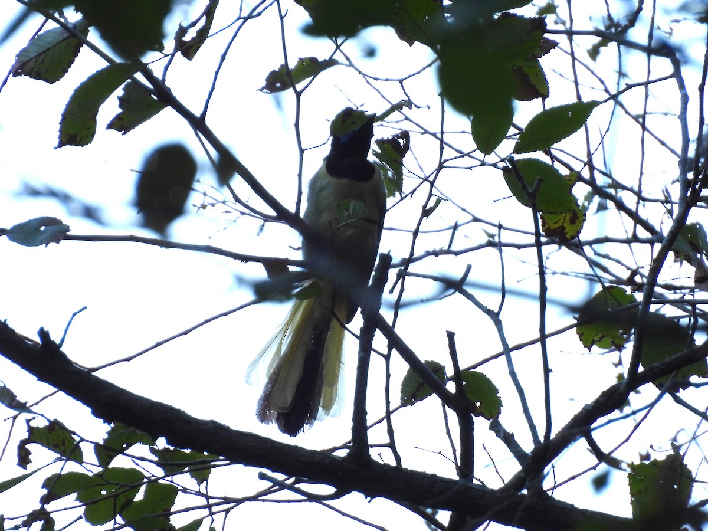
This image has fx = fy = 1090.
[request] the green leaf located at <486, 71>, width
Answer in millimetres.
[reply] 47 mm
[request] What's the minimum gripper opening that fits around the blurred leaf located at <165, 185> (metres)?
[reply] 0.036 m
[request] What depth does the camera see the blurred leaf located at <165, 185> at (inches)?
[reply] 29.4 in
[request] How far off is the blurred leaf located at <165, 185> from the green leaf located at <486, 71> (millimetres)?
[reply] 236 mm
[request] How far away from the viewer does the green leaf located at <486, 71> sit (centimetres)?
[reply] 66.2 cm
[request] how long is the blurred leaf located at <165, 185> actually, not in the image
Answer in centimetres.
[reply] 6.1 cm
